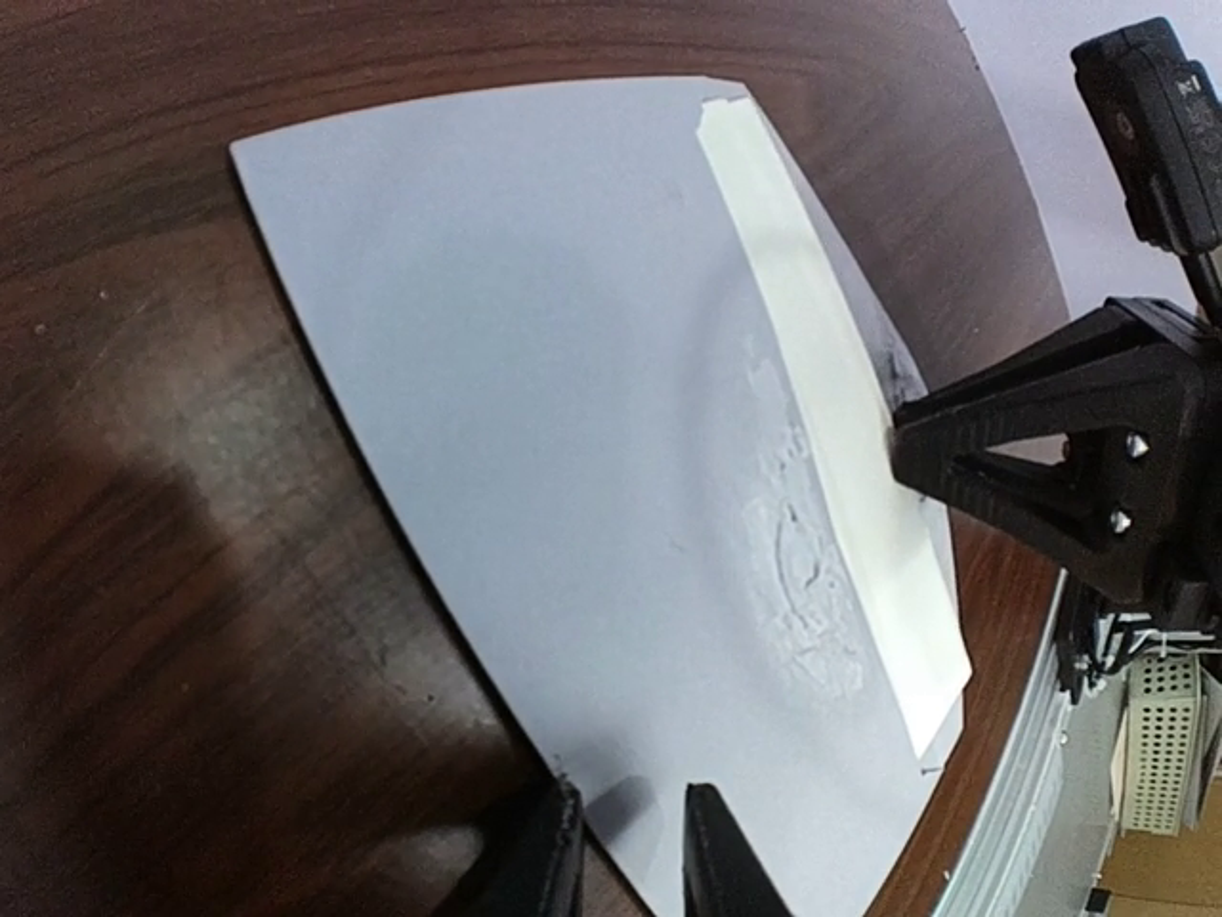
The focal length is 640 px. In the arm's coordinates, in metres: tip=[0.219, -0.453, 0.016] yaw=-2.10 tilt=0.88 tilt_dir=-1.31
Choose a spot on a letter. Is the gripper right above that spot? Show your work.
Letter: pixel (821, 402)
Where the gripper would land: (605, 799)
Gap right in the picture ≈ 0.062 m
Gap up in the picture ≈ 0.079 m
Picture right, in the arm's axes = (cos(yaw), sin(yaw)) = (cos(-2.10), sin(-2.10)) = (-0.505, -0.863)
Picture up, in the arm's axes = (-sin(yaw), cos(yaw)) = (0.863, -0.505)
Move = gap right · picture right + gap up · picture up = 0.062 · (-0.505, -0.863) + 0.079 · (0.863, -0.505) = (0.037, -0.093) m
New position = tip + move = (0.219, -0.453) + (0.037, -0.093) = (0.256, -0.546) m
Length of the move = √(0.037² + (-0.093)²) = 0.100 m
Lined up (within 0.02 m)? 0.100 ≥ 0.02, so no
